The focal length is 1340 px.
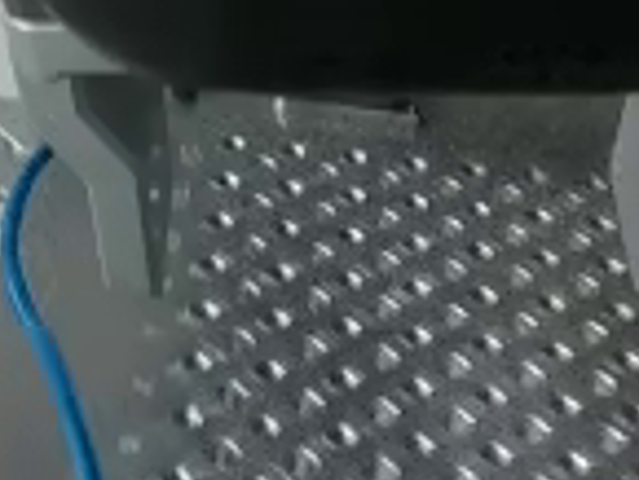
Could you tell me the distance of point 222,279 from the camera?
0.387m

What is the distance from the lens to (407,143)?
449 mm

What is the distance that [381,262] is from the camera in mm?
404

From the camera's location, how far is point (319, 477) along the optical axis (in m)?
0.337

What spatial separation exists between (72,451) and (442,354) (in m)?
0.107

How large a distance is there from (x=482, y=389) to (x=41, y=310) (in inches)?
4.85

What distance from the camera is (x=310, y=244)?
404mm

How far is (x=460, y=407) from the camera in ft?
1.182

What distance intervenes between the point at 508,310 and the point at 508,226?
0.039m

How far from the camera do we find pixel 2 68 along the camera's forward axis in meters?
0.506

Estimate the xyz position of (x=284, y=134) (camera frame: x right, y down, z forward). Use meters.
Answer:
(-0.012, -0.035, 0.444)

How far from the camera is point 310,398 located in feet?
1.176

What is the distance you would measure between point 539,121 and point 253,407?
0.560 feet

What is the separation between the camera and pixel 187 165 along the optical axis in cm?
42.7

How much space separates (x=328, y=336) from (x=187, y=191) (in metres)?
0.074

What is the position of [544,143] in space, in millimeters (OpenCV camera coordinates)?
(77, -33, 457)

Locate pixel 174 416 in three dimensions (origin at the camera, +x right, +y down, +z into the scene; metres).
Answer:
(-0.038, 0.046, 0.347)

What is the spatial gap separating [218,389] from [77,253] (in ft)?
0.215
